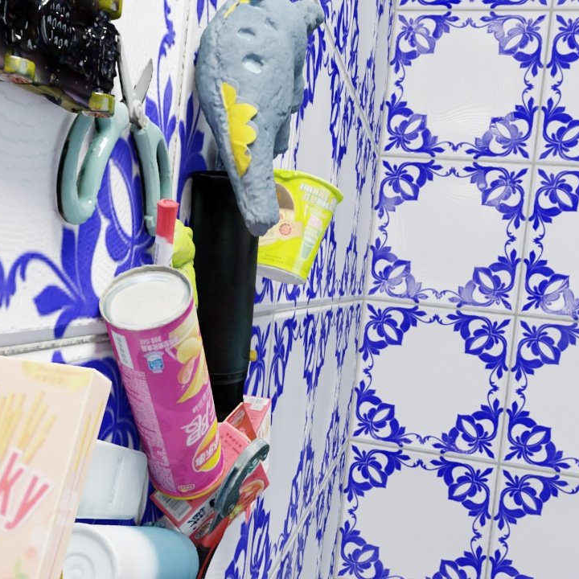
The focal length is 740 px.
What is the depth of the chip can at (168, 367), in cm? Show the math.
Edge pixels: (135, 267), (205, 494)
Physical size parallel to the image plane ≈ 19.3 cm
Size in the image = √((205 - 135)² + (494 - 267)²) = 238 px
Depth = focal length · physical size / size in the image = 740 · 19.3 / 238 = 60.0 cm
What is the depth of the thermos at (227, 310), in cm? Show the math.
Edge pixels: (213, 170), (234, 409)
Physical size parallel to the image plane ≈ 24.0 cm
Size in the image = √((234 - 213)² + (409 - 170)²) = 240 px
Depth = focal length · physical size / size in the image = 740 · 24.0 / 240 = 74.0 cm
